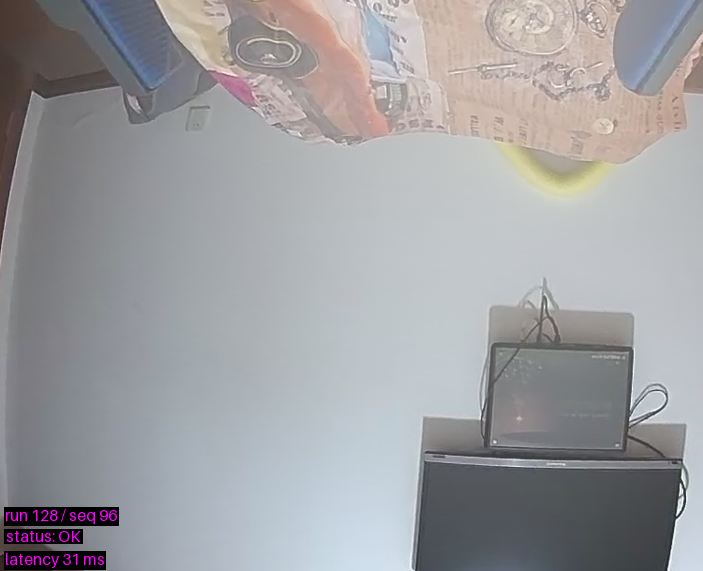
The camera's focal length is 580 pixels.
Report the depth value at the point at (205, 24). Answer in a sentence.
Relative to the camera, the point at (205, 24) sits at a depth of 0.83 m.
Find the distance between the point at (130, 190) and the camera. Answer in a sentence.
The camera sees the point at (130, 190) at a depth of 1.94 m.
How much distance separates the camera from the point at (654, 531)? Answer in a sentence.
As far as I can tell, the point at (654, 531) is 1.30 m from the camera.
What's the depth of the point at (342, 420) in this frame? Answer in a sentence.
Looking through the camera, the point at (342, 420) is about 1.64 m away.
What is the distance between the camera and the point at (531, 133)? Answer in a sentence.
In camera coordinates, the point at (531, 133) has a depth of 0.93 m.
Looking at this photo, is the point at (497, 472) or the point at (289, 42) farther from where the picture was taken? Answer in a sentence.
Comparing how far the point at (497, 472) and the point at (289, 42) are from the camera, the farther is the point at (497, 472).
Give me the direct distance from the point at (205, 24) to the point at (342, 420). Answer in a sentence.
Between the point at (205, 24) and the point at (342, 420), the distance is 1.15 m.
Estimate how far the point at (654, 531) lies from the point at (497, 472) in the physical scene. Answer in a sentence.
The distance of the point at (497, 472) from the point at (654, 531) is about 0.48 m.
